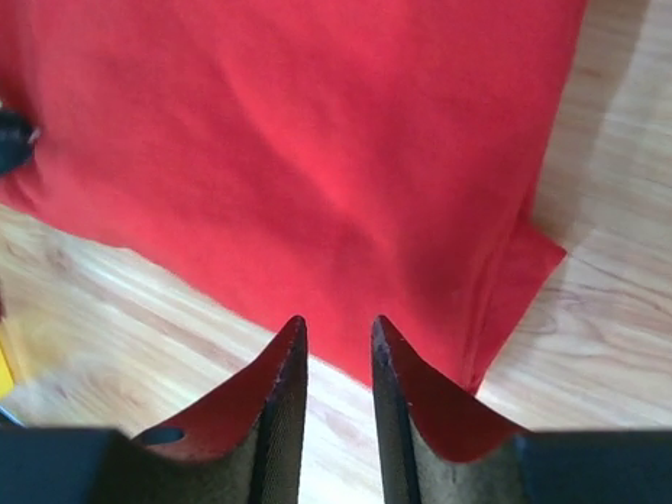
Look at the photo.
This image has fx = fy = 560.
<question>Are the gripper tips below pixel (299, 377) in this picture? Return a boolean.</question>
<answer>False.</answer>
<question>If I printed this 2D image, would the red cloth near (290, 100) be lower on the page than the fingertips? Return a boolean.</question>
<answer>False.</answer>
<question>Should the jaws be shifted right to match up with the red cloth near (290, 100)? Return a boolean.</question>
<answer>false</answer>
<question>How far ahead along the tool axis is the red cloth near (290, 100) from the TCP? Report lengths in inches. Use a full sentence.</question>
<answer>The approach depth from the fingertips to the red cloth near (290, 100) is about 2.8 inches.</answer>
